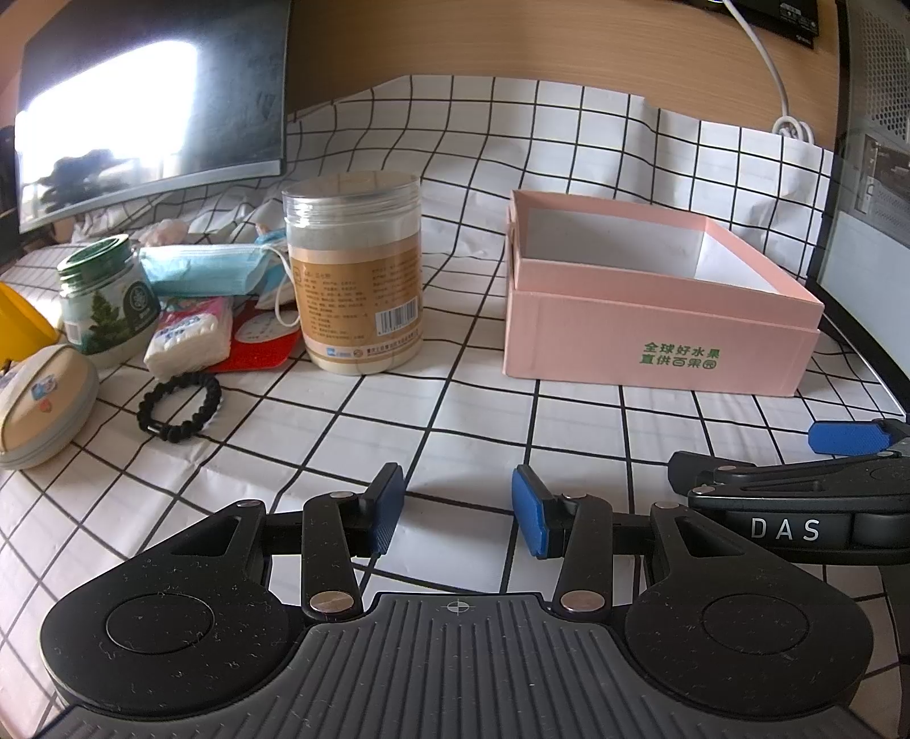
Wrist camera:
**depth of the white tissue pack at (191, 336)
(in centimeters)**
20.1

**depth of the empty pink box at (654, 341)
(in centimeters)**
20.3

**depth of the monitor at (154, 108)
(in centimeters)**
30.1

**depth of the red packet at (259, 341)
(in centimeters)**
23.5

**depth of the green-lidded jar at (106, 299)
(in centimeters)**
20.1

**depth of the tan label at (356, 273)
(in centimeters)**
18.2

